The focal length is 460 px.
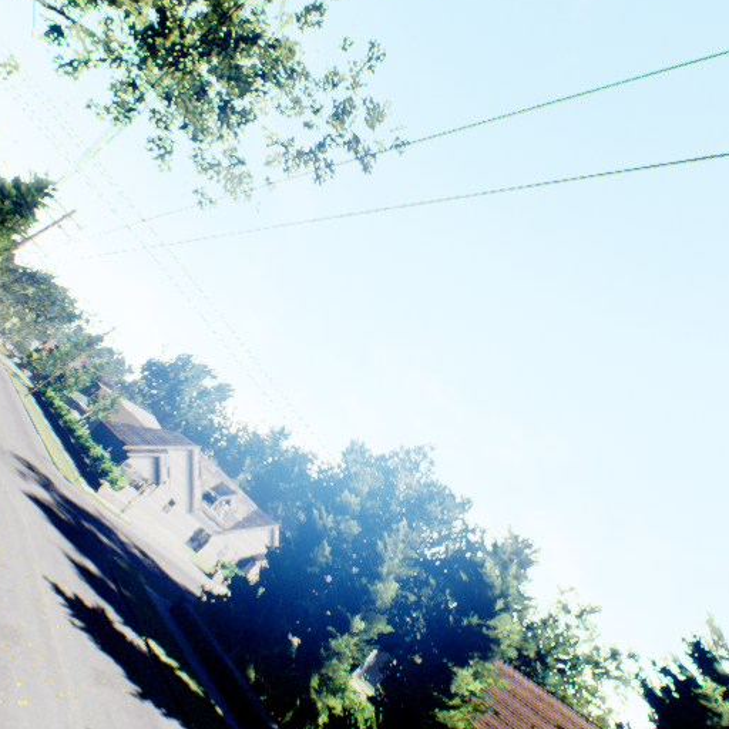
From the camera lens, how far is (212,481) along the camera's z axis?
173 ft

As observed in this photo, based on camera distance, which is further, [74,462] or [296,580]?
[74,462]

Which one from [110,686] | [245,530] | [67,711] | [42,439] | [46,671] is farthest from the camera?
[245,530]

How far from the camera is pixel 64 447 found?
40.1 metres

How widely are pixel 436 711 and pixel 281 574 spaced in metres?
8.69

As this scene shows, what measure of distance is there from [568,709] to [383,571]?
9.77 metres

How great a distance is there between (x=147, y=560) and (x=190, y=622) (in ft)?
28.4

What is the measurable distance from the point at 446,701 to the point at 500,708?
6213 mm

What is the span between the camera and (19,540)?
48.8 feet

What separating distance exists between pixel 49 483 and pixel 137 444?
1933cm

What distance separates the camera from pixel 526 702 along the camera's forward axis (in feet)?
61.4

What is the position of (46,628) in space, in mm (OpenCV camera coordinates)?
(-7817, 6515, 11363)

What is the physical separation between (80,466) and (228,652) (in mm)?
24816

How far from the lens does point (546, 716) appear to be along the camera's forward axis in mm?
18100

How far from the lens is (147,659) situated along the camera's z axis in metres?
14.4

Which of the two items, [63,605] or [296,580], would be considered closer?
[63,605]

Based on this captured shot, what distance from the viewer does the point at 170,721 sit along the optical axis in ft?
39.7

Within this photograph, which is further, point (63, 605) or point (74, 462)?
point (74, 462)

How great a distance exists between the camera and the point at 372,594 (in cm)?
1810

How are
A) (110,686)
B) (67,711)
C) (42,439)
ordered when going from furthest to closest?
(42,439) > (110,686) > (67,711)

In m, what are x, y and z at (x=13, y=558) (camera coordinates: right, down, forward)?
(-10.13, 5.64, 13.38)

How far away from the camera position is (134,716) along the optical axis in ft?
35.8

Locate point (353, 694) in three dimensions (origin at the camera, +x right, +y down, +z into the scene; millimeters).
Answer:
(-638, 20625, 28381)
